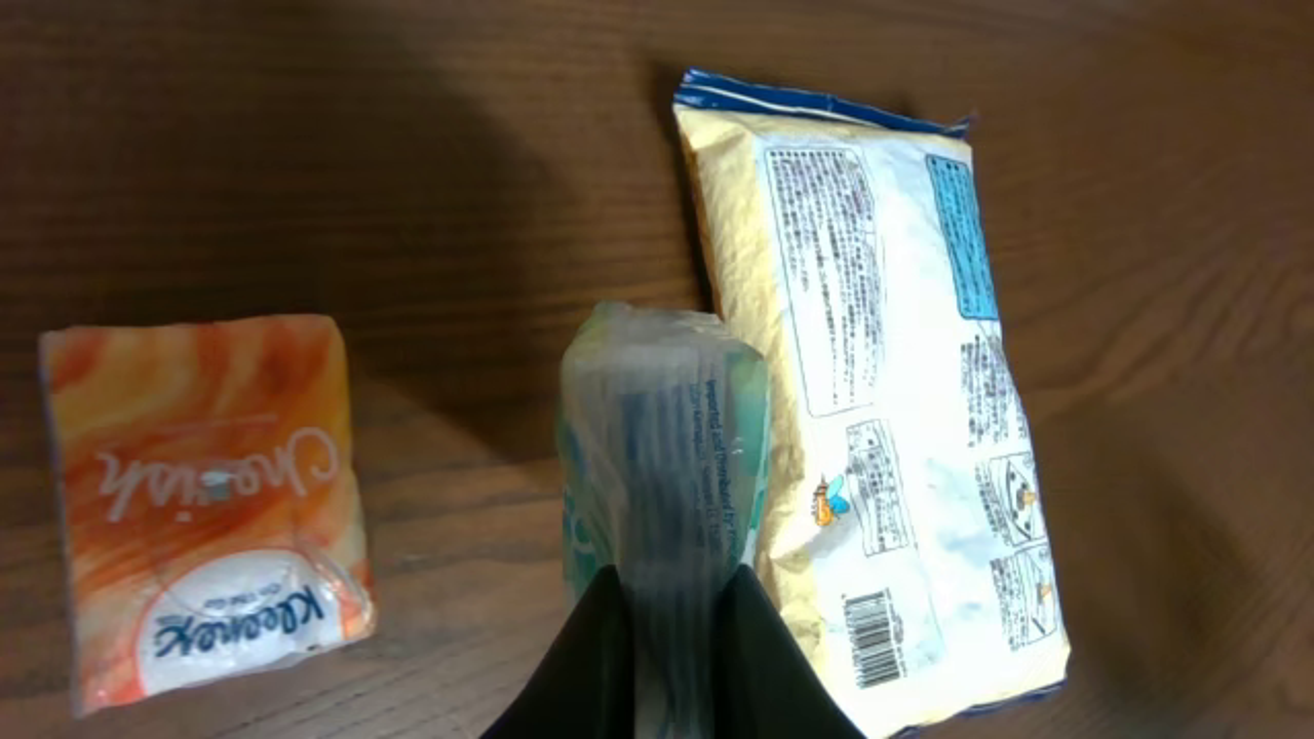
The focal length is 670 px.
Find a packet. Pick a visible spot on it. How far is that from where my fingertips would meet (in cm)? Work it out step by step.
Where the fingertips would meet: at (653, 606), depth ≈ 9.5 cm
Packet: at (198, 409), depth ≈ 13.0 cm
Ahead = object depth − fingertip depth = 13.0 − 9.5 = 3.5 cm
Right of the fingertips ≈ -9.0 cm
Down from the fingertips ≈ -2.6 cm
Total distance = √(ahead² + right² + down²) = √(3.5² + (-9.0)² + (-2.6)²) = 10.0 cm
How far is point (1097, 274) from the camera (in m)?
0.334
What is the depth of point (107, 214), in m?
0.153
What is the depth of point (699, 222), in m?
0.208
